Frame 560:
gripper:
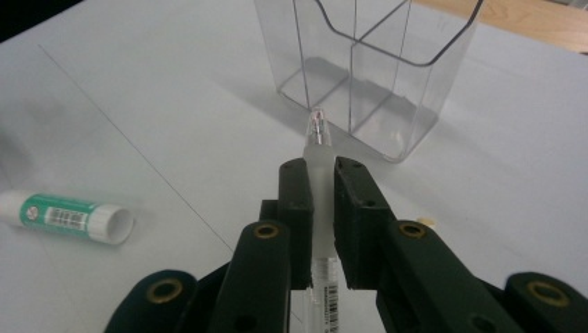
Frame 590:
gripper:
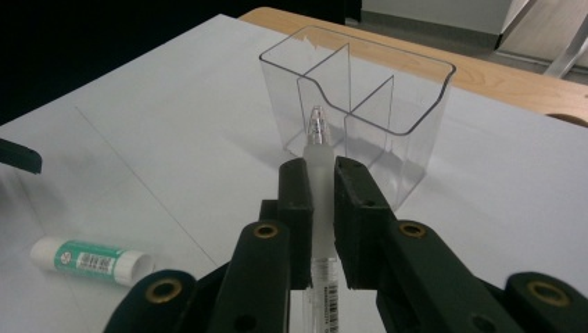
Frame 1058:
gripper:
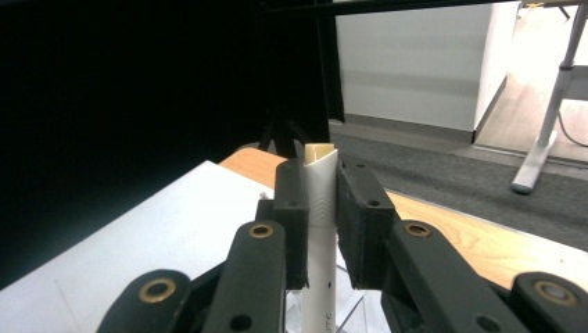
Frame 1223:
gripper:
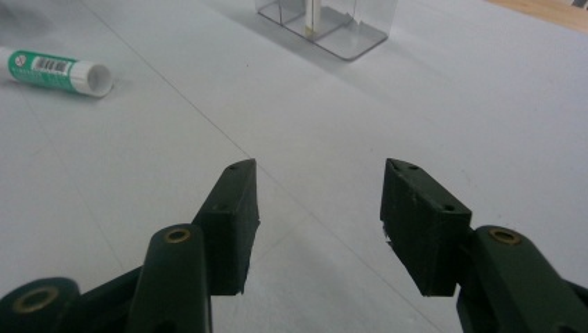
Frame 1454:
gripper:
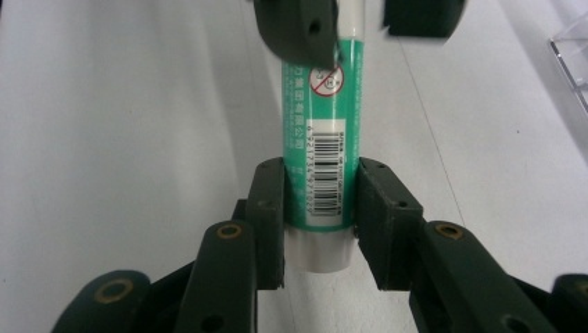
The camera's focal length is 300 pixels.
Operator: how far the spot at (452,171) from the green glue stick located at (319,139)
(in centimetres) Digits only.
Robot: 11.0
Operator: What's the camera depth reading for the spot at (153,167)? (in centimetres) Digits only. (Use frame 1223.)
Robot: 19.3
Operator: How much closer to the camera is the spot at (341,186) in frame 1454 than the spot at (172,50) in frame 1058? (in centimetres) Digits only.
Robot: 89.2
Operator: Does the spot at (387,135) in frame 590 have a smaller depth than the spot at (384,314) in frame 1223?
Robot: no
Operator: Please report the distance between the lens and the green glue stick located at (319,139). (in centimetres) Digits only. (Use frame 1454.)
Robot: 7.9
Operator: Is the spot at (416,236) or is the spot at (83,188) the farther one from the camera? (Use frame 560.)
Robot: spot at (83,188)
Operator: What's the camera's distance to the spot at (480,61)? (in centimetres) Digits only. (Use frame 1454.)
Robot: 18.9
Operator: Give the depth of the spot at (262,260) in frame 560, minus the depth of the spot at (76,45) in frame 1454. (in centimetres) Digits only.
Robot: -7.5
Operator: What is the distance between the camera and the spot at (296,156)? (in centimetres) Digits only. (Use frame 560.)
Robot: 22.9
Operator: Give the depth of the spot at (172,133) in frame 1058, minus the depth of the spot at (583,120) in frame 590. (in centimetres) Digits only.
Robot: 74.6
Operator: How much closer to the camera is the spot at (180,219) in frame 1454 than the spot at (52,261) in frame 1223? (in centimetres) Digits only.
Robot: 3.7
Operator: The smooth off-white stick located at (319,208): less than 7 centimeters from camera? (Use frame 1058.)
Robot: no
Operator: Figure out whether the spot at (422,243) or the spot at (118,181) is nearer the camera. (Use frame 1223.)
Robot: spot at (422,243)
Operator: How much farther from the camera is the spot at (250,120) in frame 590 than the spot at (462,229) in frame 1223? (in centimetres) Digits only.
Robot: 27.4
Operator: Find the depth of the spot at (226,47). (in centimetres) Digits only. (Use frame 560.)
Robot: 31.6
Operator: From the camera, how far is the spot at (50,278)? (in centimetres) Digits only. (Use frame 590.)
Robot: 24.6
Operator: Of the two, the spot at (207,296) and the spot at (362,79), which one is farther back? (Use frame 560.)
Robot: spot at (362,79)
